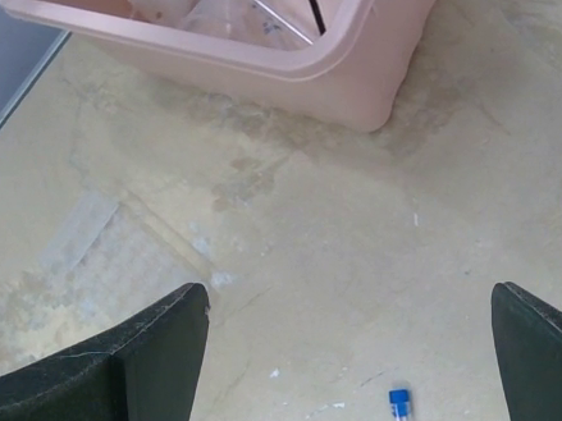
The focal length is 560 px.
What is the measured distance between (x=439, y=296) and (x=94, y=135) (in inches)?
14.32

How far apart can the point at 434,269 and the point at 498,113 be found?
0.397 feet

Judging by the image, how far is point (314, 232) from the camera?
42.3 cm

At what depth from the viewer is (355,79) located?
1.106 feet

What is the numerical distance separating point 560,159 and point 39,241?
1.507 ft

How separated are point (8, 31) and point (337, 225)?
44.2 centimetres

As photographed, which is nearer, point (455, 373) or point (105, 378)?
point (105, 378)

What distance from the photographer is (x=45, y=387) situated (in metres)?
0.084

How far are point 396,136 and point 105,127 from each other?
0.286 meters

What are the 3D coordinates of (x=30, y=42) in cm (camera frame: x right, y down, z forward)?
(-27.1, -18.2, 65.5)

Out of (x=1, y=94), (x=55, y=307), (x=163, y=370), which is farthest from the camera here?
(x=1, y=94)

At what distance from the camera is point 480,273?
358 mm

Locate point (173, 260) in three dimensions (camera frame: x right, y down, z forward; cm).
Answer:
(-8.7, 4.2, 47.4)

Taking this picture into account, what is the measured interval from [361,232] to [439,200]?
0.061 m

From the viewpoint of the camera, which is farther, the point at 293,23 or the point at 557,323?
the point at 293,23

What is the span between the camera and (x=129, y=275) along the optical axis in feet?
1.607

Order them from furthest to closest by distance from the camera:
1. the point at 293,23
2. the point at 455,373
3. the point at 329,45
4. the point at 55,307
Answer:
the point at 55,307
the point at 293,23
the point at 455,373
the point at 329,45

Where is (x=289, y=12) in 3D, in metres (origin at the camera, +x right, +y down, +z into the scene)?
(0.009, -0.166, 0.478)

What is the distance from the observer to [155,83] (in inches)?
21.23

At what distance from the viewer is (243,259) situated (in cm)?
44.4

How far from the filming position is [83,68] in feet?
1.932

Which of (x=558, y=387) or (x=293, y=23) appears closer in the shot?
(x=558, y=387)

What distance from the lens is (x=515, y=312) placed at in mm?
120
